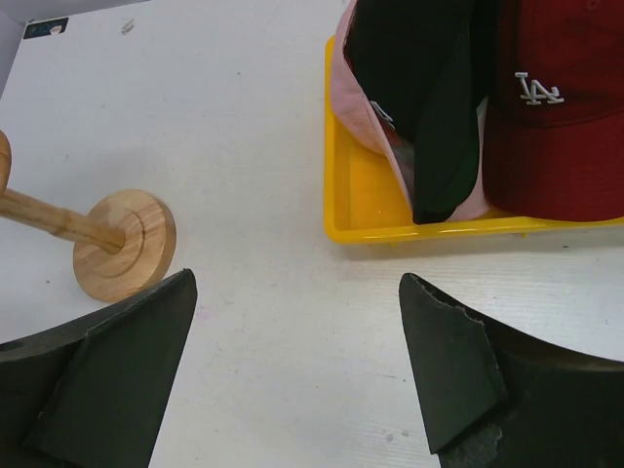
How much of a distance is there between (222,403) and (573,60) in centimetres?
44.8

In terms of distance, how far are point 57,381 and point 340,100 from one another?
35.7 cm

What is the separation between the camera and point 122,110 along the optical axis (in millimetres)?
597

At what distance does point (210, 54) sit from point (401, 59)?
14.78 inches

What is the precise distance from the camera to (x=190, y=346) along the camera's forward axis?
0.455 m

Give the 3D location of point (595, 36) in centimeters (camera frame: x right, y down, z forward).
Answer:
(19.0, -13.6, 25.3)

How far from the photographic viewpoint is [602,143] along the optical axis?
11.42 inches

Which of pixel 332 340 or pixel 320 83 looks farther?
pixel 320 83

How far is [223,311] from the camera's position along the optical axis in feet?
1.489

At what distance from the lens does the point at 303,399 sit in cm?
39.9

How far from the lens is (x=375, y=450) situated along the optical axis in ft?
1.202

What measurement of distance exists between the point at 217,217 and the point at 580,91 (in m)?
0.391

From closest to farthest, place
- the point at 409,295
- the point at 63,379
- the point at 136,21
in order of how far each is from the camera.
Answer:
the point at 63,379 < the point at 409,295 < the point at 136,21

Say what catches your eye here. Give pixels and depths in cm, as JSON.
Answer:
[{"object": "red cap", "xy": [557, 127], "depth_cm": 30.5}, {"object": "shallow yellow tray", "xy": [366, 209], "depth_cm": 43.1}]

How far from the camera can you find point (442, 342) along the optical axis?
0.343 ft

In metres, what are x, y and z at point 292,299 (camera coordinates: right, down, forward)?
(-0.023, 0.068, 0.431)

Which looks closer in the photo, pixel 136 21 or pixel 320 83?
pixel 320 83

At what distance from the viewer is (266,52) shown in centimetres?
53.7
